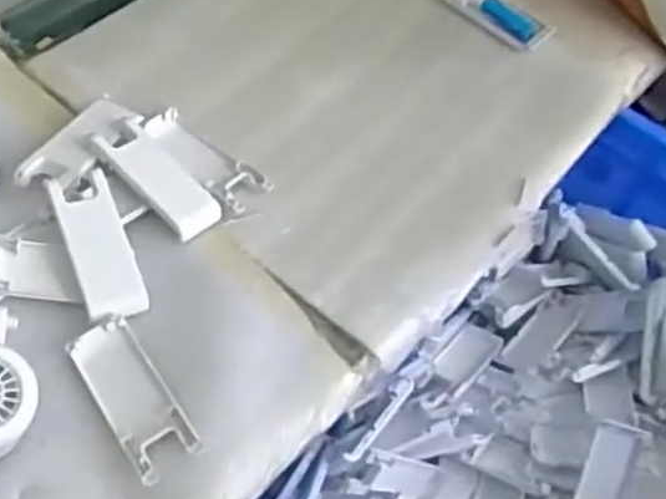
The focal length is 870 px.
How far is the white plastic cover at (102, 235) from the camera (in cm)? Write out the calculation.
Endpoints: (84, 176), (131, 316)
Real span: about 9.4 cm
Span in the image = sqrt((131 - 84)^2 + (316 - 176)^2) = 148 px
Depth = focal length * real span / span in the image = 870 * 9.4 / 148 = 55.3 cm
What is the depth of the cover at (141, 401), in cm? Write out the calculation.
Endpoints: (73, 339), (156, 478)
Real span: about 9.3 cm
Span in the image = sqrt((156 - 73)^2 + (478 - 339)^2) = 162 px
Depth = focal length * real span / span in the image = 870 * 9.3 / 162 = 49.9 cm
